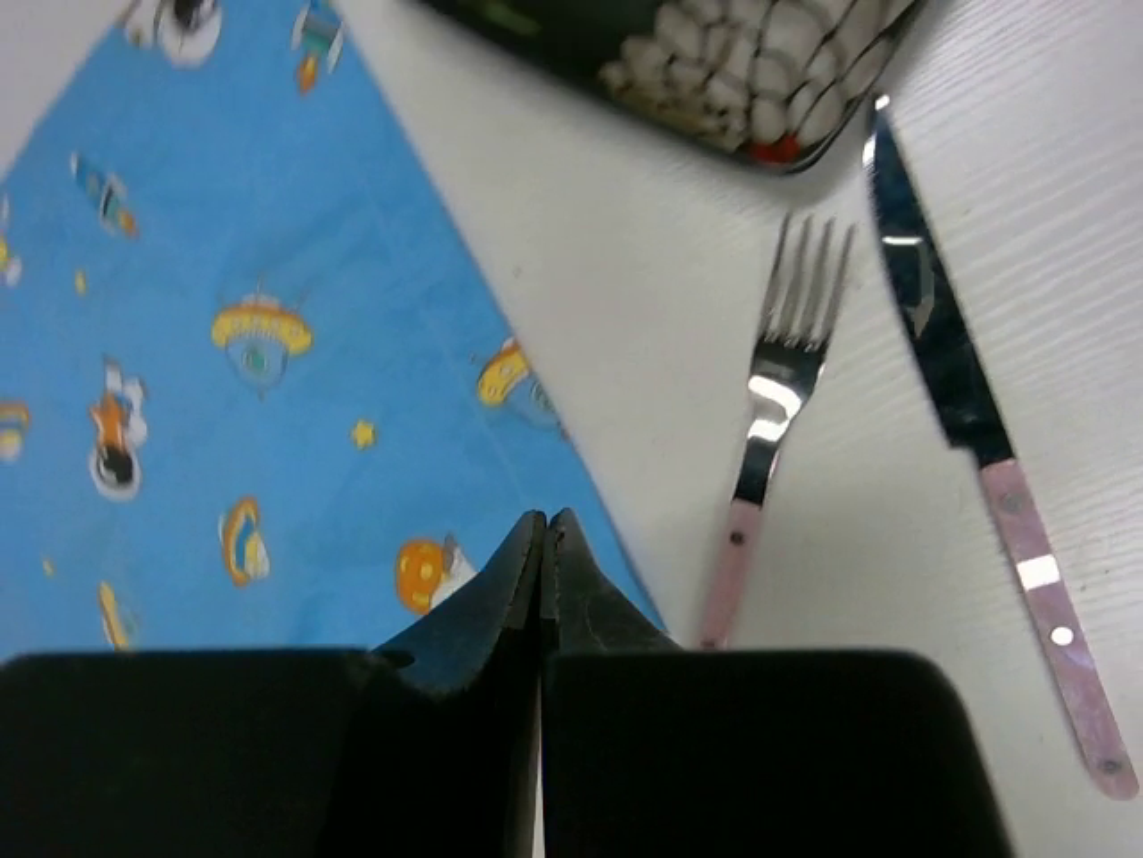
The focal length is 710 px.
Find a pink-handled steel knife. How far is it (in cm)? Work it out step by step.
Location: (918, 277)
Opposite edges: (868, 140), (1110, 795)
Size in the image = sqrt((1110 - 868)^2 + (795 - 140)^2) = 698 px
True size ≈ 22.8 cm
Distance from the camera = focal length * true size / size in the image = 710 * 22.8 / 698 = 23.2 cm
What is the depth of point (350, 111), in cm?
28.4
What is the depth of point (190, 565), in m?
0.38
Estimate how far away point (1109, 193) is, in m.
0.20
